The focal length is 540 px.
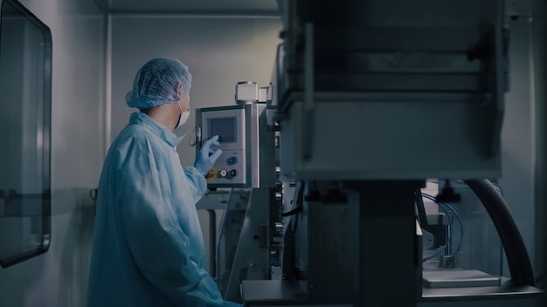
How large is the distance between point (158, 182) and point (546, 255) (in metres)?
2.69

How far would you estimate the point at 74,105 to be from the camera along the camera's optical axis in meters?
2.87

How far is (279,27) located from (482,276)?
2.49 metres

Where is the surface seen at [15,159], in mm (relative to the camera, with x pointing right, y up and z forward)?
(-978, -22, 2041)

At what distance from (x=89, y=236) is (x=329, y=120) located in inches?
102

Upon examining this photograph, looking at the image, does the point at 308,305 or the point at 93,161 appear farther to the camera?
the point at 93,161

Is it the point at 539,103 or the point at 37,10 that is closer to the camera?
the point at 37,10

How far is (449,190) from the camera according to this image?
1.06 meters

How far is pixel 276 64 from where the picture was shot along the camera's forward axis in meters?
1.14

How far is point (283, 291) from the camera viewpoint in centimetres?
148

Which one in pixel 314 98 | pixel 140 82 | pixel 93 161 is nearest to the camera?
pixel 314 98

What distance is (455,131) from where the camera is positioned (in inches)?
38.6

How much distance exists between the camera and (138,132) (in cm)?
194

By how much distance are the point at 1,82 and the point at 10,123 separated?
17 centimetres

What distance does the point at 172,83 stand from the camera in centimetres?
211

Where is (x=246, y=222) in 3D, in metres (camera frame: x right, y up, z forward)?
(-0.12, -0.33, 2.52)

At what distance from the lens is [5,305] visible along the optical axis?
1.81 metres

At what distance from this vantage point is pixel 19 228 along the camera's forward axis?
2.08m

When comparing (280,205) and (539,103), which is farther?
(539,103)

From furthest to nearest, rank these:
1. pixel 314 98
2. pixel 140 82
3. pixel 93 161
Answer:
pixel 93 161, pixel 140 82, pixel 314 98

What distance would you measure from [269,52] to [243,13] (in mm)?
325

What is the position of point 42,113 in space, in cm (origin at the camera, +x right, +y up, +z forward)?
(-101, 17, 236)

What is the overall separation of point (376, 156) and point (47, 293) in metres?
1.94
